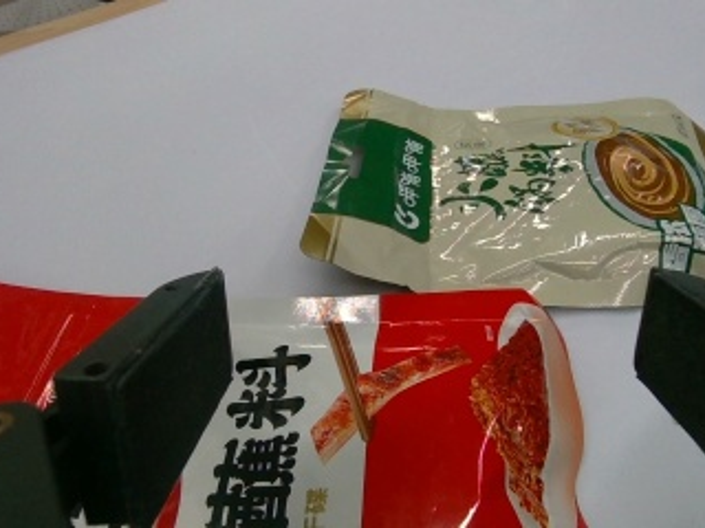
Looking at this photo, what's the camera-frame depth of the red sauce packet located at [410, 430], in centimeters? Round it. 13cm.
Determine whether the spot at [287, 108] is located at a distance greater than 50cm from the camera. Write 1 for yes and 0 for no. 0
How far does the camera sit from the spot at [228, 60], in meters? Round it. 0.31m.
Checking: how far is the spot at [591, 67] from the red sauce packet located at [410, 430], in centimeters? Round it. 24cm.
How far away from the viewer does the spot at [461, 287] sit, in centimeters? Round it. 18cm.
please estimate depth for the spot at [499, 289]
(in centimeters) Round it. 17cm.
